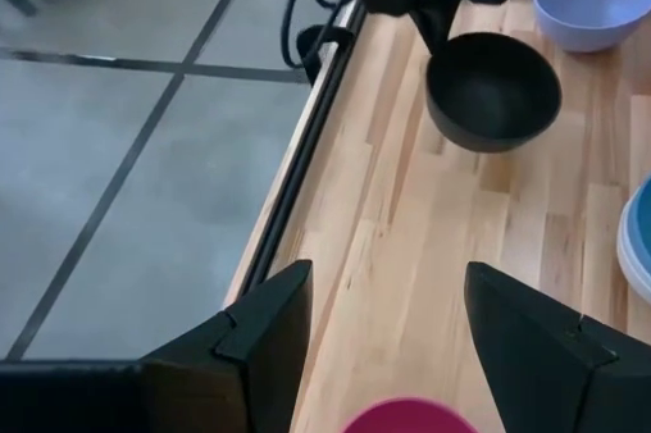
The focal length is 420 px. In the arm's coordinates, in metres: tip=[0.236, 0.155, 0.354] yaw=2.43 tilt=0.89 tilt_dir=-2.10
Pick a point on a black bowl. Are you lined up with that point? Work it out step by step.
Black bowl: pixel (491, 80)
Where the gripper would land if lowered straight down: (450, 402)
Gap right in the picture ≈ 0.088 m
Gap up in the picture ≈ 0.337 m
Picture right, in the arm's axes = (cos(yaw), sin(yaw)) = (cos(2.43), sin(2.43)) = (-0.757, 0.653)
Picture up, in the arm's axes = (-sin(yaw), cos(yaw)) = (-0.653, -0.757)
Move = gap right × picture right + gap up × picture up = 0.088 × (-0.757, 0.653) + 0.337 × (-0.653, -0.757) = (-0.287, -0.198) m
New position = tip + move = (0.236, 0.155) + (-0.287, -0.198) = (-0.051, -0.043) m
Length of the move = √((-0.287)² + (-0.198)²) = 0.349 m
Lined up (within 0.02 m)? 0.349 ≥ 0.02, so no
